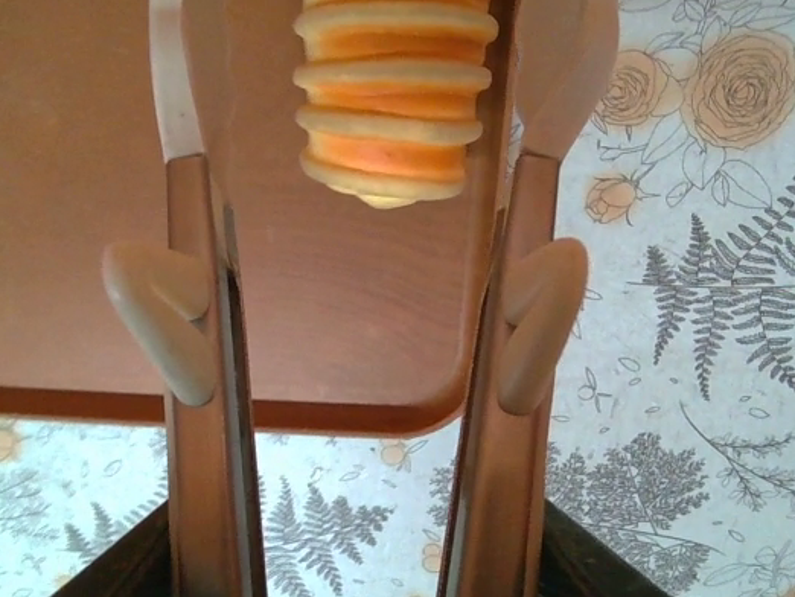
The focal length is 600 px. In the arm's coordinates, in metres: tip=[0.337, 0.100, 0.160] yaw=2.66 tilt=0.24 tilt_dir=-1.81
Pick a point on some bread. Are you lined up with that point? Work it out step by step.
Bread: pixel (393, 26)
Going straight down, the gripper lands at: (370, 314)
Error right in the picture ~ 0.009 m
Error up in the picture ~ 0.097 m
Picture right, in the arm's axes = (cos(yaw), sin(yaw)) = (cos(2.66), sin(2.66)) = (-0.886, 0.463)
Picture up, in the arm's axes = (-sin(yaw), cos(yaw)) = (-0.463, -0.886)
Move = error right * picture right + error up * picture up = 0.009 * (-0.886, 0.463) + 0.097 * (-0.463, -0.886) = (-0.053, -0.082) m
Target = tip + move = (0.337, 0.100) + (-0.053, -0.082) = (0.284, 0.018) m
Length of the move = sqrt((-0.053)**2 + (-0.082)**2) = 0.098 m
Lined up (within 0.02 m)? 0.098 >= 0.02, so no
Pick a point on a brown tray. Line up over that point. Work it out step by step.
Brown tray: pixel (8, 160)
Going straight down, the gripper lands at: (370, 314)
Error right in the picture ~ -0.141 m
Error up in the picture ~ 0.064 m
Picture right, in the arm's axes = (cos(yaw), sin(yaw)) = (cos(2.66), sin(2.66)) = (-0.886, 0.463)
Picture up, in the arm's axes = (-sin(yaw), cos(yaw)) = (-0.463, -0.886)
Move = error right * picture right + error up * picture up = -0.141 * (-0.886, 0.463) + 0.064 * (-0.463, -0.886) = (0.095, -0.122) m
Target = tip + move = (0.337, 0.100) + (0.095, -0.122) = (0.432, -0.022) m
Length of the move = sqrt(0.095**2 + (-0.122)**2) = 0.155 m
Lined up to begin with (within 0.02 m)? 0.155 >= 0.02, so no
